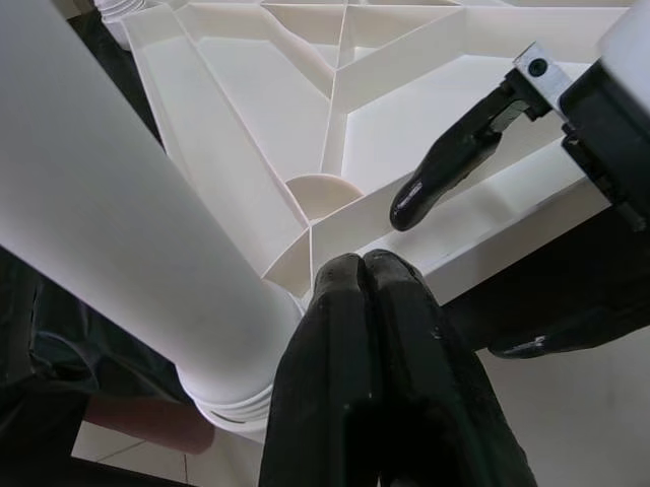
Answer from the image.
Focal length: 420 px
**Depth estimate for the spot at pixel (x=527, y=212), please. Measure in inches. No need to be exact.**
7

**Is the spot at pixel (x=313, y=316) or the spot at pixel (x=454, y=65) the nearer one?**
spot at pixel (x=313, y=316)

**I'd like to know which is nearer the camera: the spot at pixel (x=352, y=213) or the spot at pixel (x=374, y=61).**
spot at pixel (x=352, y=213)

